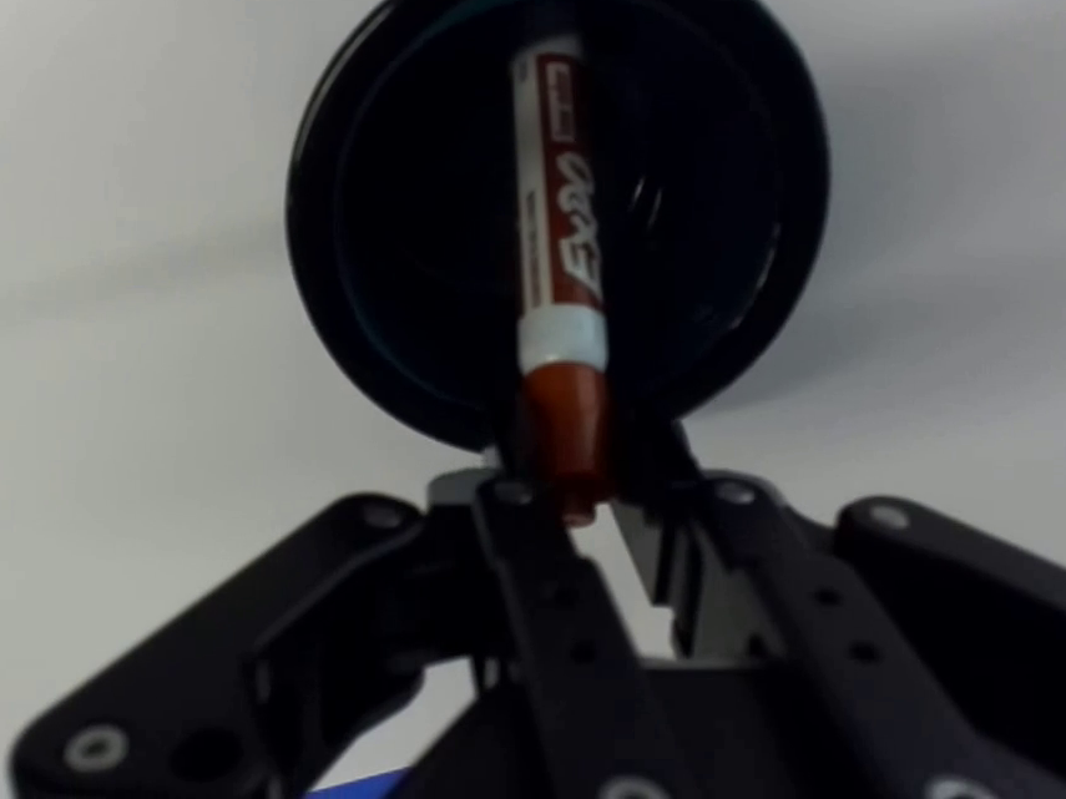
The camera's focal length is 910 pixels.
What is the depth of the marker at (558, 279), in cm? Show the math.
Real size ~ 1.5 cm
Edge pixels: (520, 282), (600, 277)
Apparent size = sqrt((600 - 520)**2 + (282 - 277)**2) = 80 px
Distance from the camera = focal length * real size / apparent size = 910 * 1.5 / 80 = 17.1 cm
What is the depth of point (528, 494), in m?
0.13
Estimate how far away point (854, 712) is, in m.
0.08
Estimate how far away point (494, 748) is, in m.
0.09
